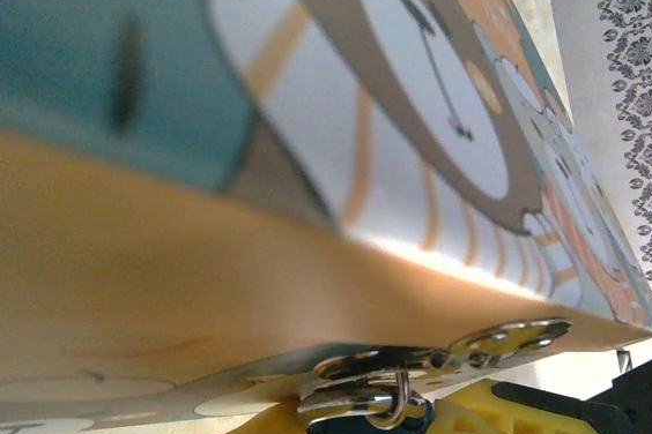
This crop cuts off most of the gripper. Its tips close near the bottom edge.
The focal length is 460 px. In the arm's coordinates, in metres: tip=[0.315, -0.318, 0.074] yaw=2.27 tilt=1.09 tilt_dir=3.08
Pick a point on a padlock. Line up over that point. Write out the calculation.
Padlock: pixel (347, 399)
Going straight down, the gripper lands at: (206, 417)
Error right in the picture ≈ -0.019 m, ignoring height (the point only appears right of the landing spot because of the viewpoint)
Error up in the picture ≈ 0.007 m
Picture right, in the arm's axes = (cos(yaw), sin(yaw)) = (cos(2.27), sin(2.27)) = (-0.644, 0.765)
Picture up, in the arm's axes = (-sin(yaw), cos(yaw)) = (-0.765, -0.644)
Move = error right · picture right + error up · picture up = -0.019 · (-0.644, 0.765) + 0.007 · (-0.765, -0.644) = (0.007, -0.019) m
Target = tip + move = (0.315, -0.318) + (0.007, -0.019) = (0.322, -0.337) m
Distance to move = √(0.007² + (-0.019)²) = 0.02025 m
Lined up before the move (within 0.02 m)? 0.02025 ≥ 0.02, so no
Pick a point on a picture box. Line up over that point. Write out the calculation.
Picture box: pixel (173, 263)
Going straight down, the gripper lands at: (206, 417)
Error right in the picture ≈ -0.061 m
Error up in the picture ≈ 0.019 m
Picture right, in the arm's axes = (cos(yaw), sin(yaw)) = (cos(2.27), sin(2.27)) = (-0.644, 0.765)
Picture up, in the arm's axes = (-sin(yaw), cos(yaw)) = (-0.765, -0.644)
Move = error right · picture right + error up · picture up = -0.061 · (-0.644, 0.765) + 0.019 · (-0.765, -0.644) = (0.025, -0.059) m
Target = tip + move = (0.315, -0.318) + (0.025, -0.059) = (0.340, -0.377) m
Distance to move = √(0.025² + (-0.059)²) = 0.064 m
Lined up before the move (within 0.02 m)? 0.064 ≥ 0.02, so no
